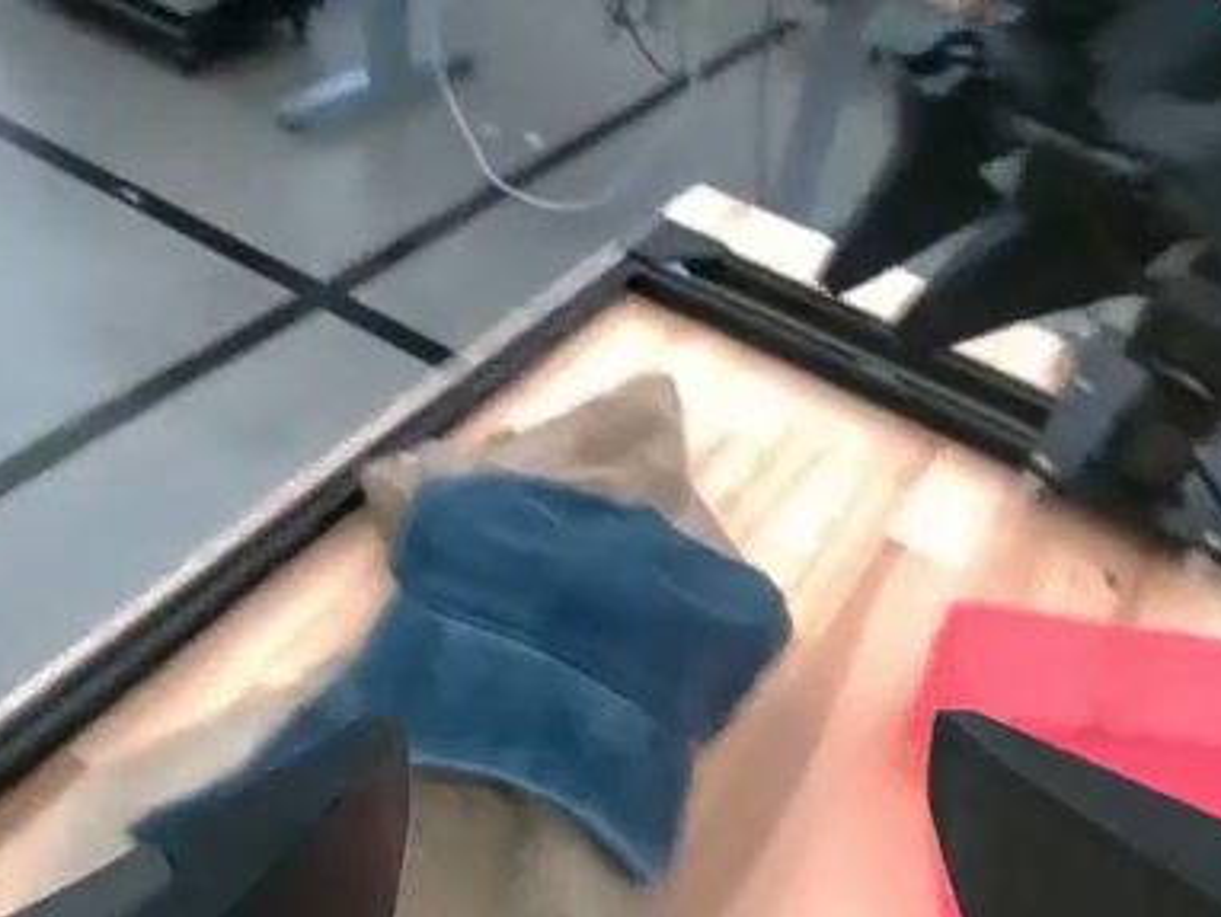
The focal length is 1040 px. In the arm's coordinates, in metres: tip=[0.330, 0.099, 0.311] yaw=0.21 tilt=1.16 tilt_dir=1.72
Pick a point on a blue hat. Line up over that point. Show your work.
Blue hat: at (576, 650)
Going straight down, the gripper lands: below the image
Gap right in the image ≈ 0.017 m
Gap up in the image ≈ 0.210 m
Image right, in the arm's axes = (cos(yaw), sin(yaw)) = (cos(0.21), sin(0.21)) = (0.978, 0.208)
Image up, in the arm's axes = (-sin(yaw), cos(yaw)) = (-0.208, 0.978)
Move = gap right × image right + gap up × image up = 0.017 × (0.978, 0.208) + 0.210 × (-0.208, 0.978) = (-0.027, 0.209) m
Goal = tip + move = (0.330, 0.099) + (-0.027, 0.209) = (0.303, 0.308) m
Length of the move = √((-0.027)² + 0.209²) = 0.211 m
Lined up before moving (within 0.02 m)? 0.211 ≥ 0.02, so no
